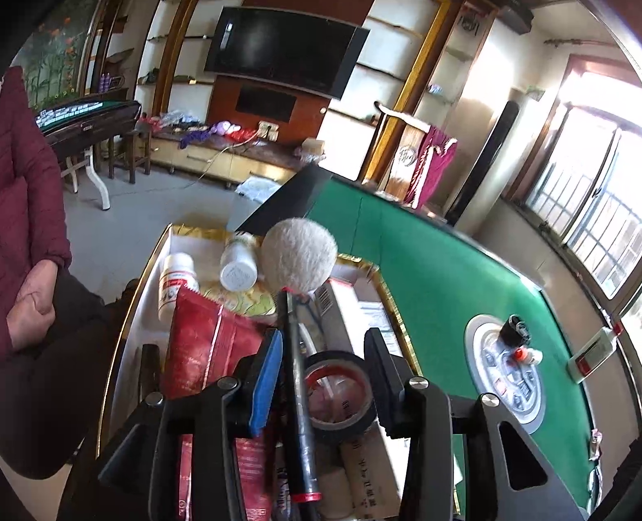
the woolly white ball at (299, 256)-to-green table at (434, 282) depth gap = 190 millimeters.
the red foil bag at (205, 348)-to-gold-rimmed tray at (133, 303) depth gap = 20 millimeters.
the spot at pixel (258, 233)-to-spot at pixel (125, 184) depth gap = 1096 millimeters.
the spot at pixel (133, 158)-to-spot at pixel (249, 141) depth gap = 437 millimeters.
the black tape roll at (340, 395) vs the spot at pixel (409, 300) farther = The spot at pixel (409, 300).
